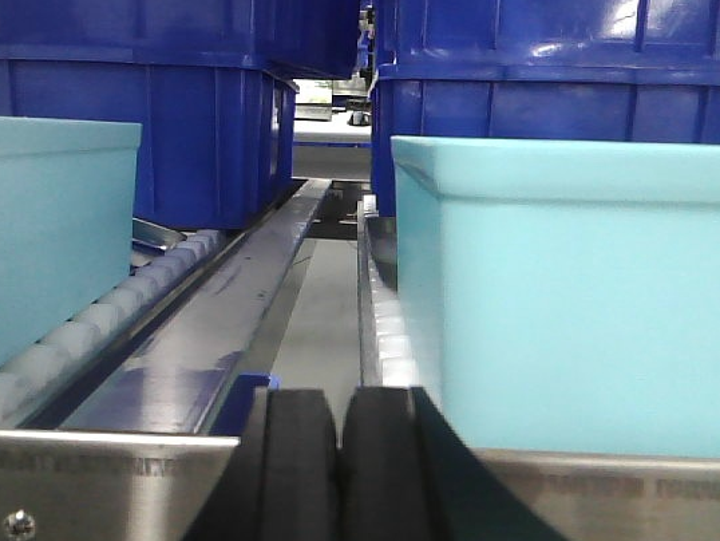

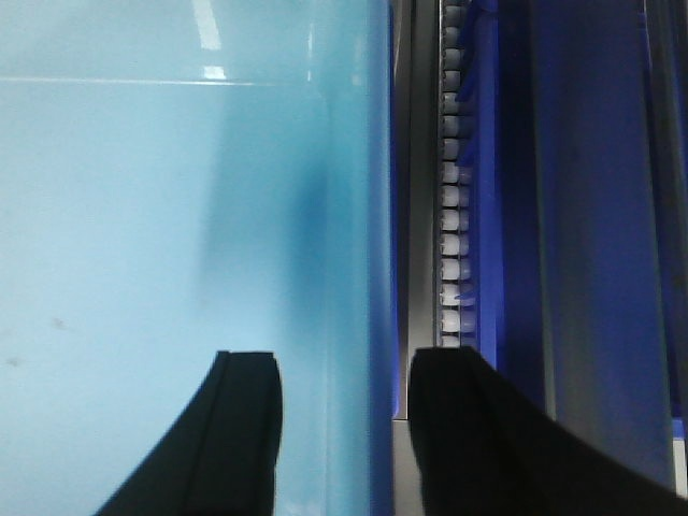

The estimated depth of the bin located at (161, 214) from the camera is 197 mm.
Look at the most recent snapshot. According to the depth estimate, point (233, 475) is 73 mm from the camera.
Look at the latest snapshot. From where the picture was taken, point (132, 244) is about 196 mm away.
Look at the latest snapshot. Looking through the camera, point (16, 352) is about 196 mm away.
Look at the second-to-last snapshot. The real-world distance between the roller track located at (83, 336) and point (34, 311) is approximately 33 mm.
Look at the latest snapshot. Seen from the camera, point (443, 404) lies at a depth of 88 mm.
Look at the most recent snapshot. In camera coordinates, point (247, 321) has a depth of 195 mm.
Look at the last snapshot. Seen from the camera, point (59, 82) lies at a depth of 221 mm.
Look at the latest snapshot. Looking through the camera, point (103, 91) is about 215 mm away.
